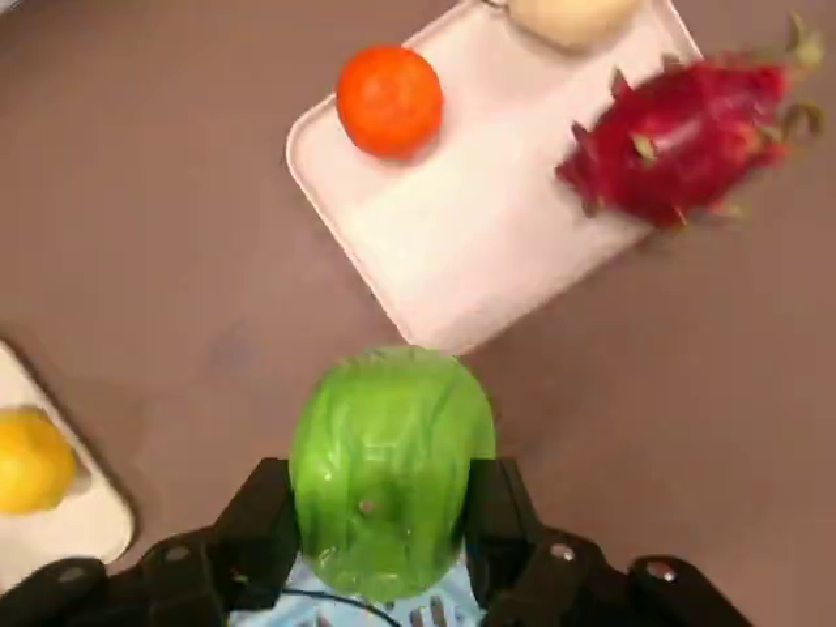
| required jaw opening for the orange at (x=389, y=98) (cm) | 7.0 |
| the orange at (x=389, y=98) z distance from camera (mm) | 320 |
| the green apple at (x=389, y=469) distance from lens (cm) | 11.8 |
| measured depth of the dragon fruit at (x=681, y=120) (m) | 0.305 |
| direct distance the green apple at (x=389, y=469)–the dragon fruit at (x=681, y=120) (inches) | 11.6 |
